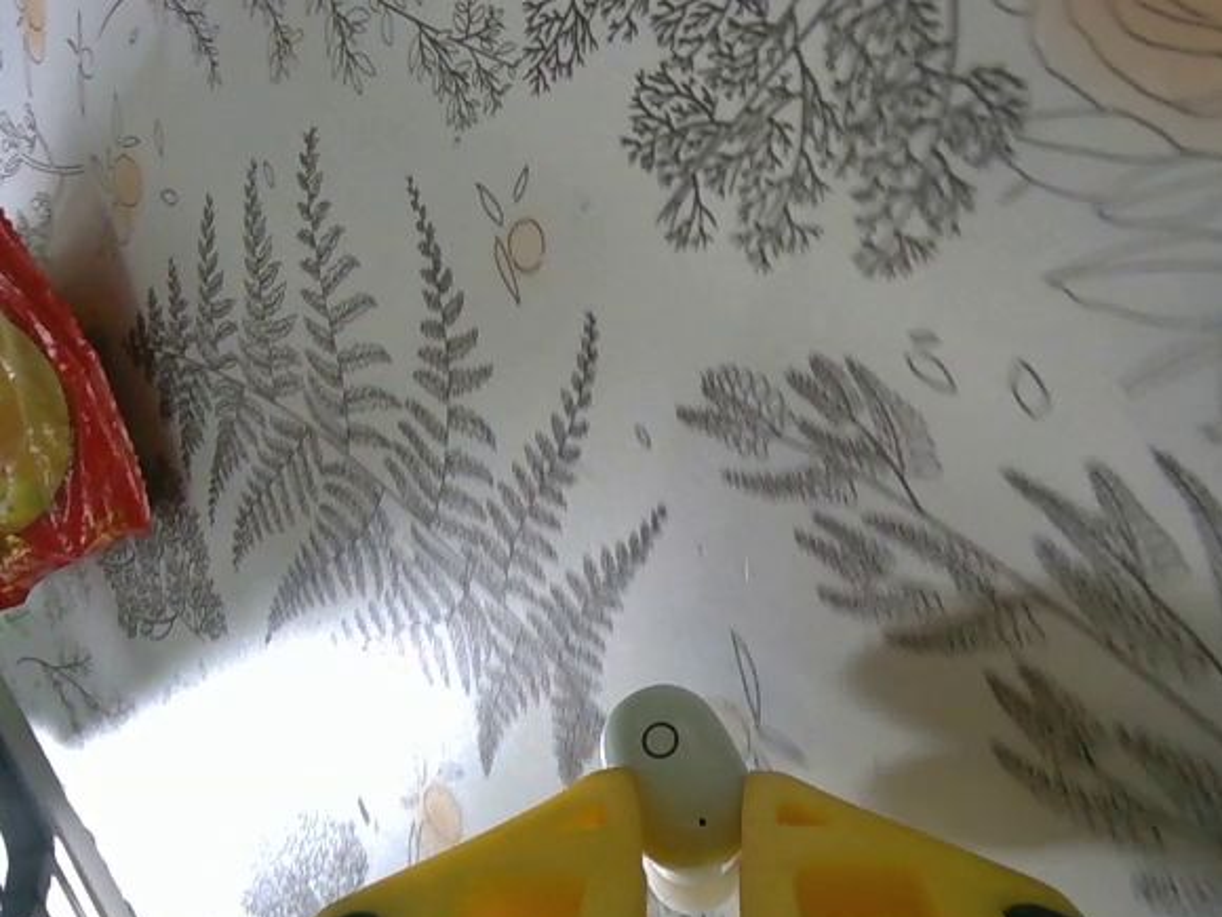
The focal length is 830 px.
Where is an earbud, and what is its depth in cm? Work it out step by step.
Pixel: (662, 732)
Edge pixels: (645, 690), (725, 898)
Size in the image = √((725 − 645)² + (898 − 690)²) = 223 px
Actual size ≈ 2.7 cm
Depth = focal length × actual size / size in the image = 830 × 2.7 / 223 = 10.0 cm
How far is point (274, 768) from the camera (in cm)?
18.2
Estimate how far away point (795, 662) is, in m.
0.10
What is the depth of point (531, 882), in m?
0.07
